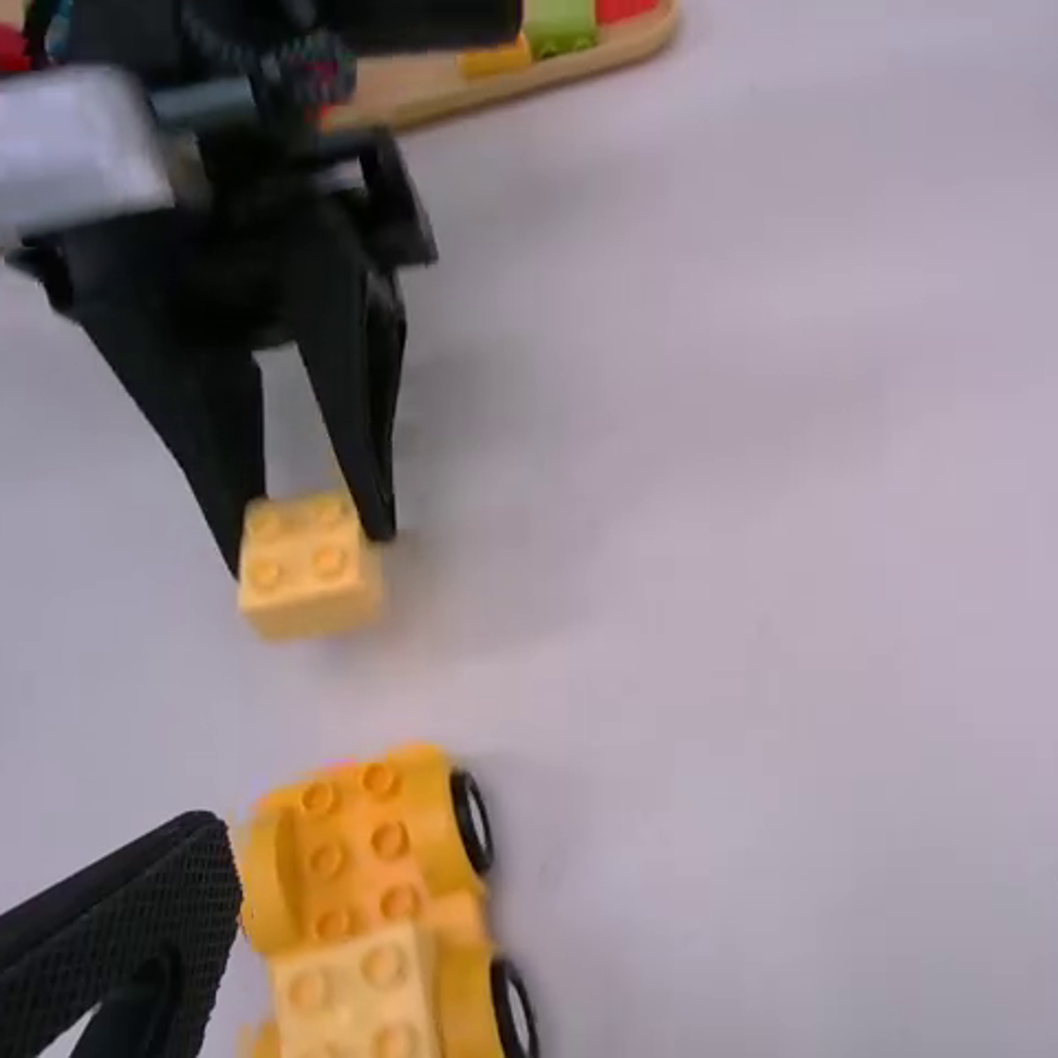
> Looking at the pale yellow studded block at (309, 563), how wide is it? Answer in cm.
Approximately 3.5 cm.
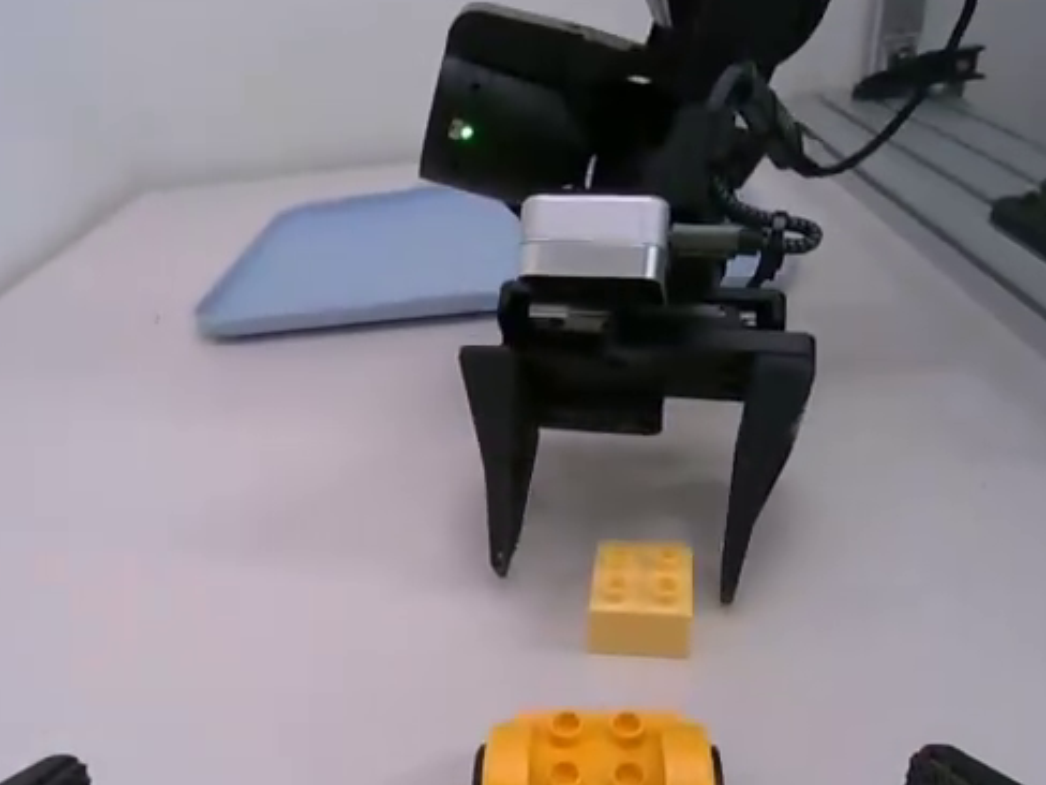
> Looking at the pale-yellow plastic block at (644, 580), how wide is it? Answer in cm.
Approximately 3.2 cm.
